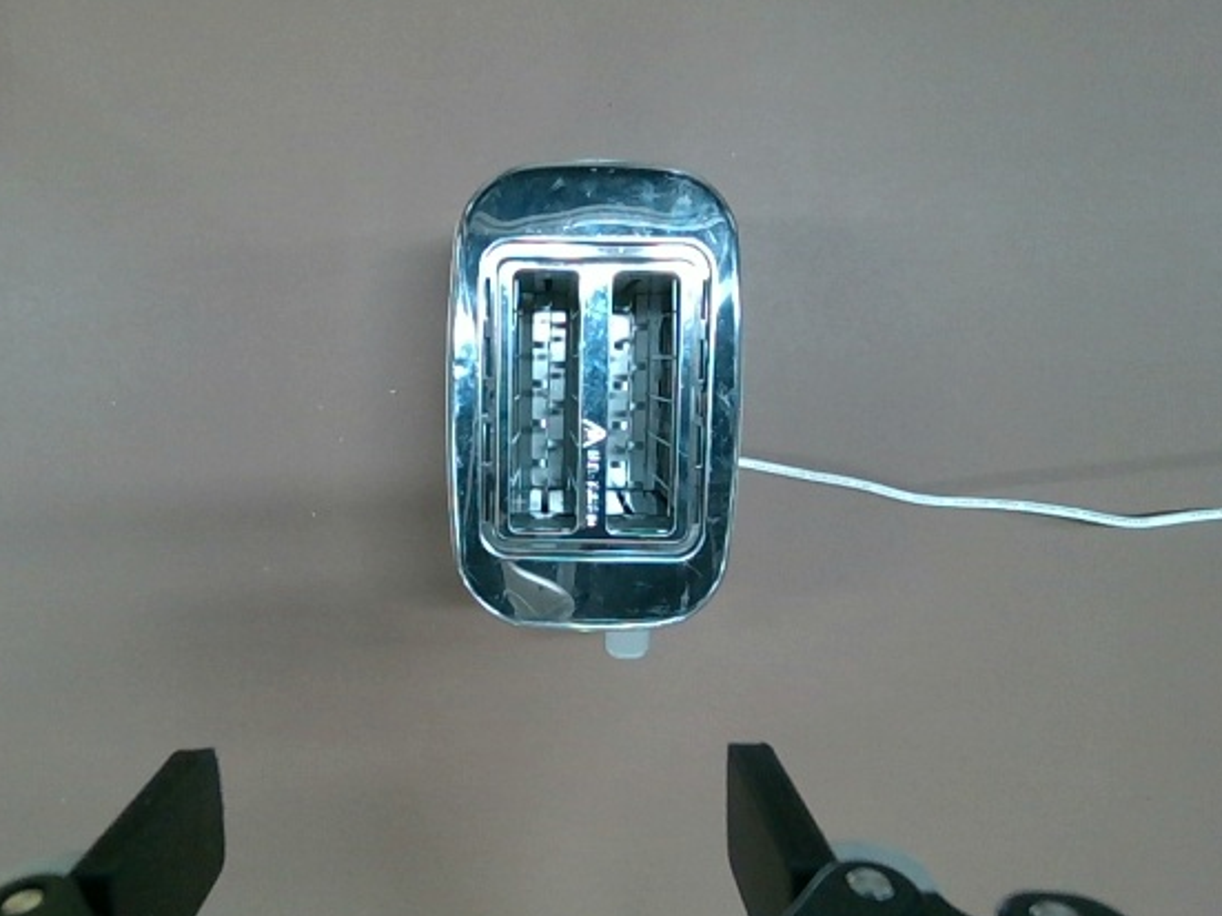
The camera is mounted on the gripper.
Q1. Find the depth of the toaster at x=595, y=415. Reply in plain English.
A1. The camera sees the toaster at x=595, y=415 at a depth of 45.4 centimetres.

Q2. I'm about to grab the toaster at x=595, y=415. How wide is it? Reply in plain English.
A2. From the image, the width of the toaster at x=595, y=415 is estimated at 15.4 centimetres.

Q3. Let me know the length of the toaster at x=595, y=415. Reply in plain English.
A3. In real life, the toaster at x=595, y=415 is about 24.6 centimetres long.

